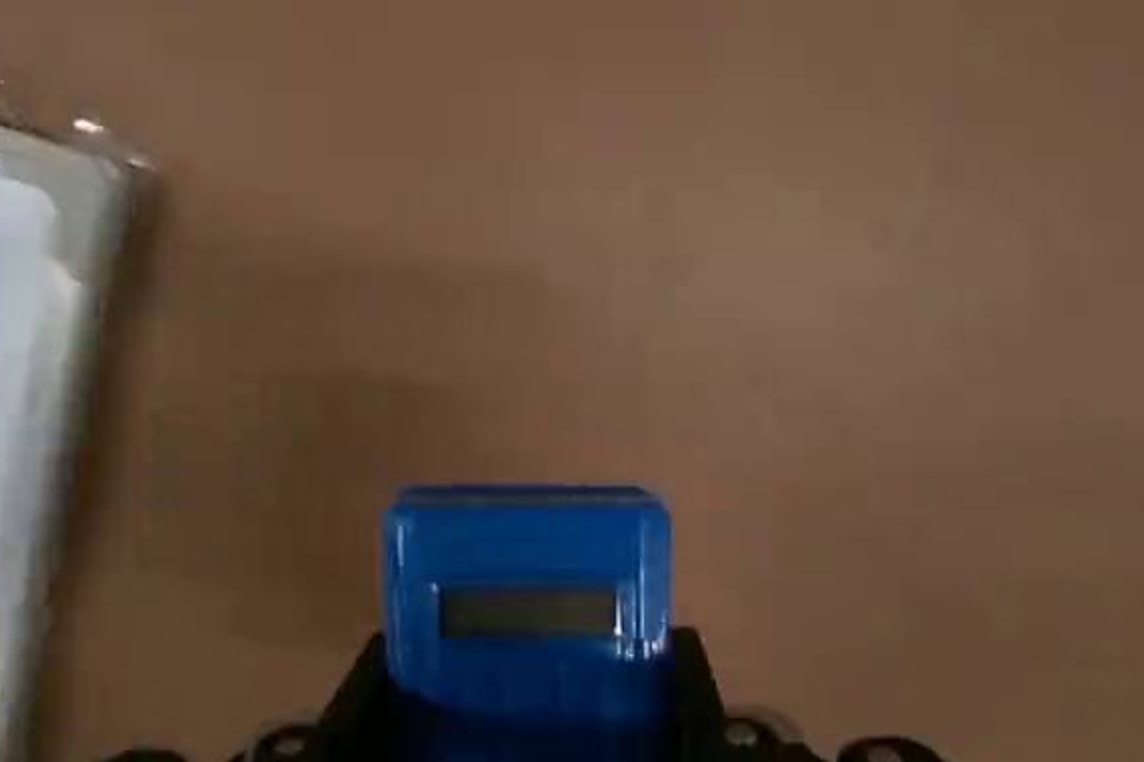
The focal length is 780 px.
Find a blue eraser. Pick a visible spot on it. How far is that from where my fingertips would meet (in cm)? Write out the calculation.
Where the fingertips would meet: pixel (540, 656), depth ≈ 15.6 cm
Blue eraser: pixel (525, 595), depth ≈ 12.8 cm
Ahead = object depth - fingertip depth = 12.8 - 15.6 = -2.8 cm
Right of the fingertips ≈ -0.1 cm
Down from the fingertips ≈ -2.0 cm
Total distance = sqrt(ahead^2 + right^2 + down^2) = sqrt((-2.8)^2 + (-0.1)^2 + (-2.0)^2) = 3.4 cm
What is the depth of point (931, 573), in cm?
33.4
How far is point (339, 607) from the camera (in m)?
0.321
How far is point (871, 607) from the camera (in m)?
0.335
